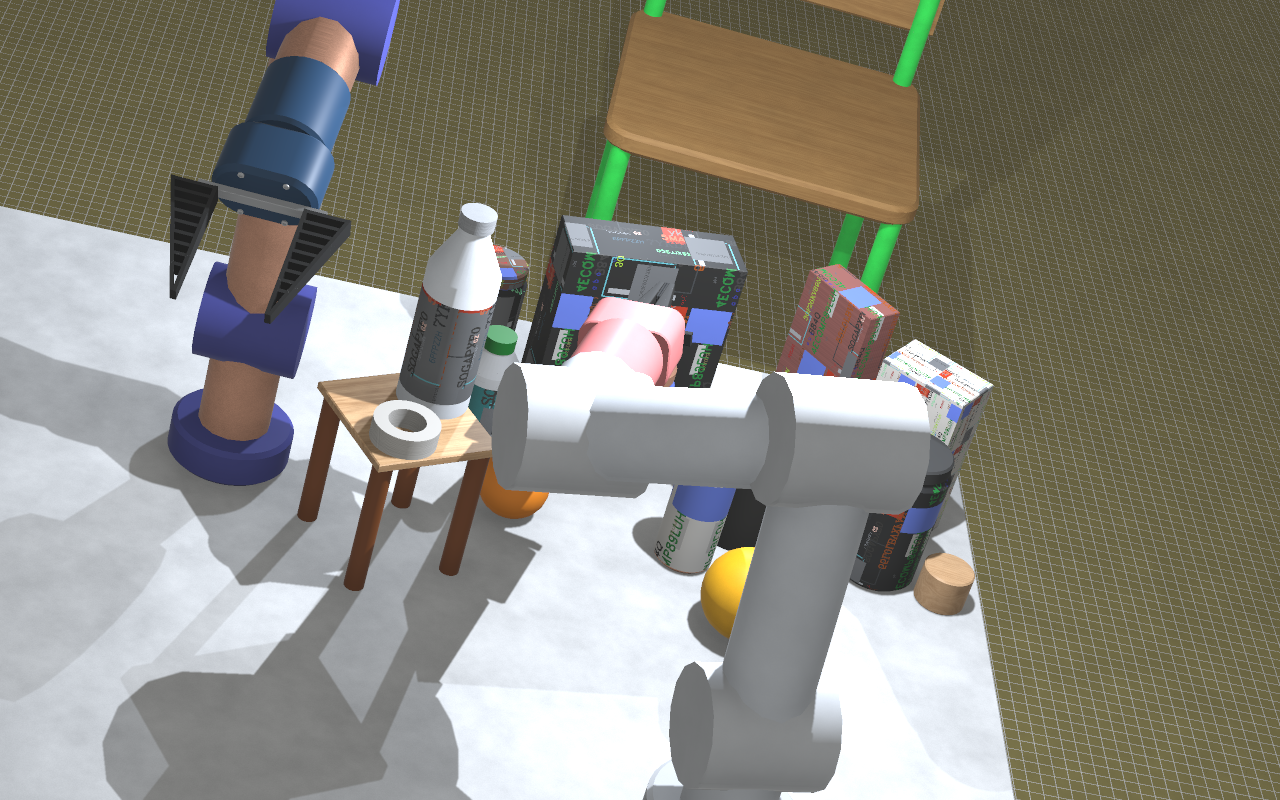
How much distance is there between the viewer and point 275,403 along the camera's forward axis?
237.6 centimetres

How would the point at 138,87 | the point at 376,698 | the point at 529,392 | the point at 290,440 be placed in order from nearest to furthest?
the point at 529,392, the point at 376,698, the point at 290,440, the point at 138,87

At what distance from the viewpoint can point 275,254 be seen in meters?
2.155

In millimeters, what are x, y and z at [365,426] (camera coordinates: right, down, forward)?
(-225, 22, 2144)

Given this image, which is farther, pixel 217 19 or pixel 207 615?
pixel 217 19

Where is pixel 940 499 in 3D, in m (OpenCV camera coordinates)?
(0.267, 0.088, 2.327)

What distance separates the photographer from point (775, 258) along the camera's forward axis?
14.049 ft

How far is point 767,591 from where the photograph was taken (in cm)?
190.1

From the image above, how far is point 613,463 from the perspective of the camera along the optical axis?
1.929 metres

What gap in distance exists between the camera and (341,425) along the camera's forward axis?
2374 mm

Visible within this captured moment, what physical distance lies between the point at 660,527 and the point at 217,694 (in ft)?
1.519

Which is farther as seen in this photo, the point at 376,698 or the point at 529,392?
the point at 376,698

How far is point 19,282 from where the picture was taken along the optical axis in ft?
7.976

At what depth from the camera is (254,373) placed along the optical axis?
2.218m

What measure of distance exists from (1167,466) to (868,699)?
6.315 ft

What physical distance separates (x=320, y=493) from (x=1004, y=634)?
5.152ft

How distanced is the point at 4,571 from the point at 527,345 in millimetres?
563

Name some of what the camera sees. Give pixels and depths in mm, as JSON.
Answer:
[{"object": "cylinder", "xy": [944, 583], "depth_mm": 2349}]
